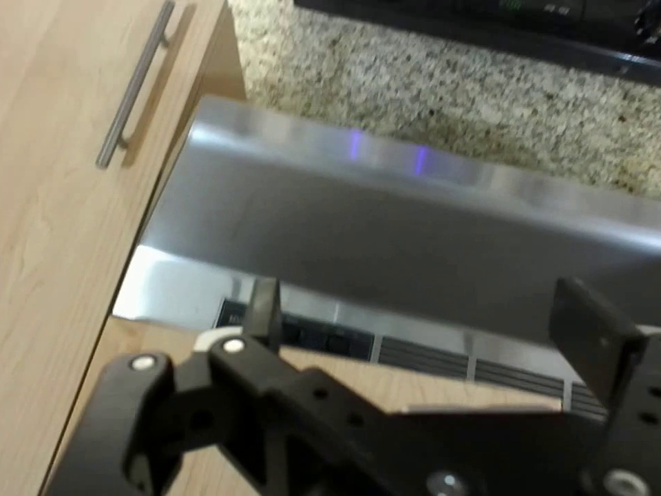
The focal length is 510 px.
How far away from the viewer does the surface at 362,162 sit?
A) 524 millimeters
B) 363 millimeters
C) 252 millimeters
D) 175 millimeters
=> B
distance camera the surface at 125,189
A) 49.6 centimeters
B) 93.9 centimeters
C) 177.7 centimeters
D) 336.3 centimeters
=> A
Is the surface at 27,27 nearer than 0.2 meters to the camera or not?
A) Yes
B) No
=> B
